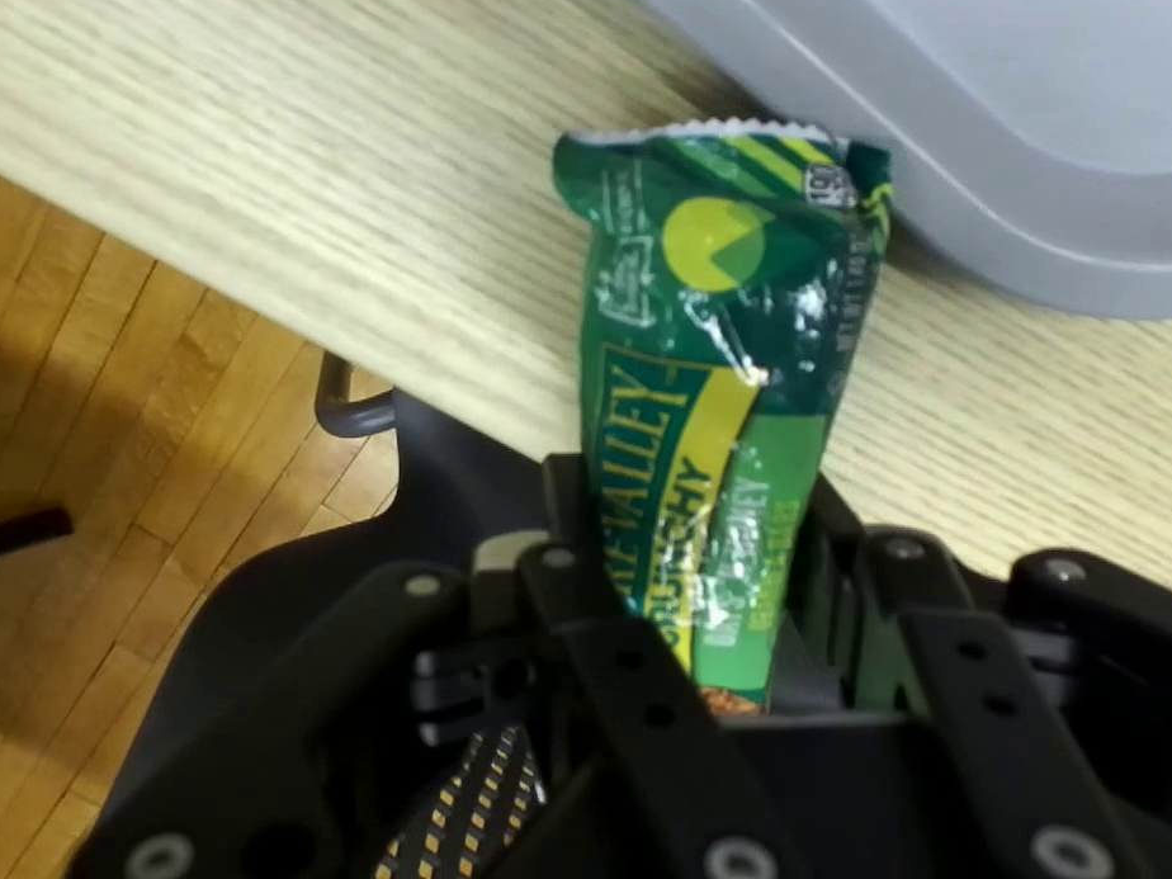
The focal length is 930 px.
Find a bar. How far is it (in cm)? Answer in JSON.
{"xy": [704, 335], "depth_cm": 13.1}
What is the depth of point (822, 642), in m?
0.14
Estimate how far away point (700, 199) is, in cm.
12.6
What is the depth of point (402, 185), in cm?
17.1
